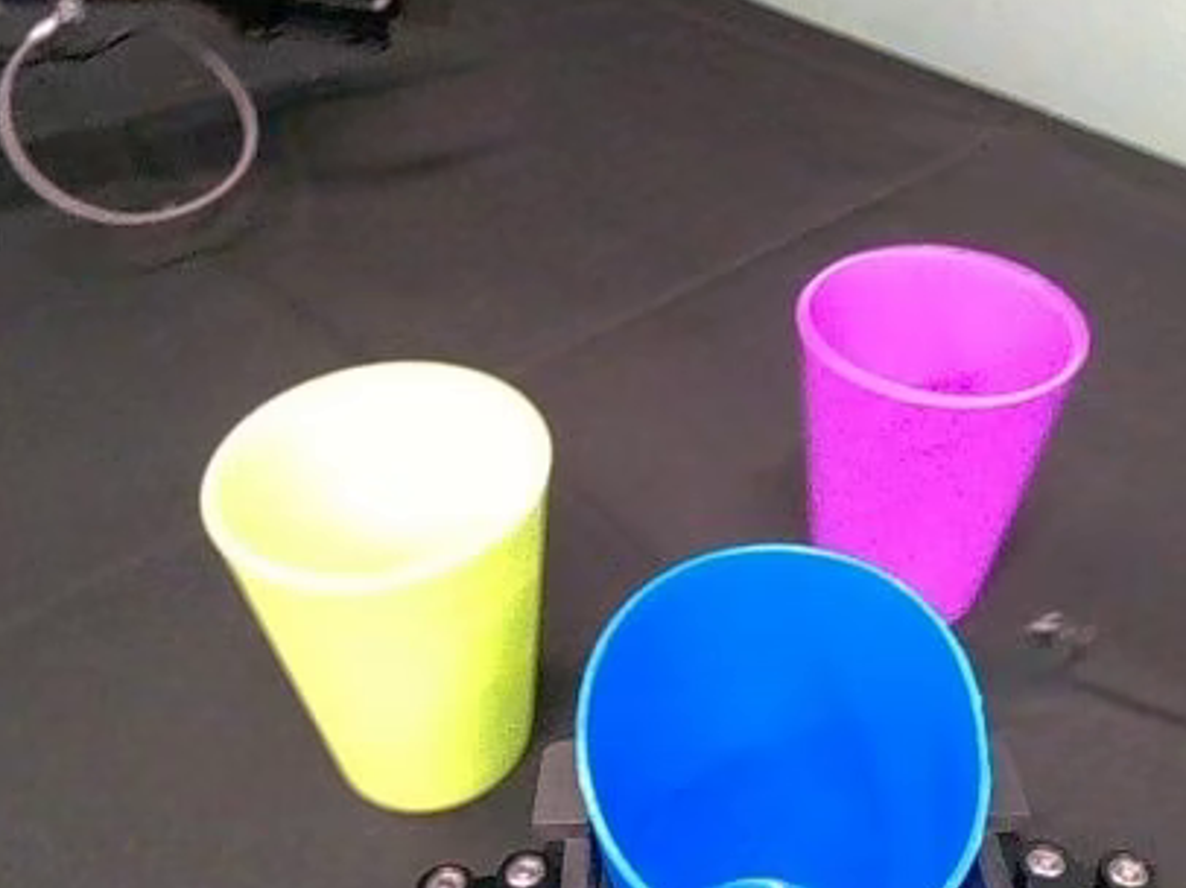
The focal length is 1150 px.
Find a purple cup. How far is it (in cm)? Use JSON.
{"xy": [939, 419], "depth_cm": 23.6}
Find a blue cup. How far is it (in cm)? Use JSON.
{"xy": [778, 781], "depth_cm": 19.4}
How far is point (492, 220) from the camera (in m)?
0.46
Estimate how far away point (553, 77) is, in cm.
56.9
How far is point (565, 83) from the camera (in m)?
0.57
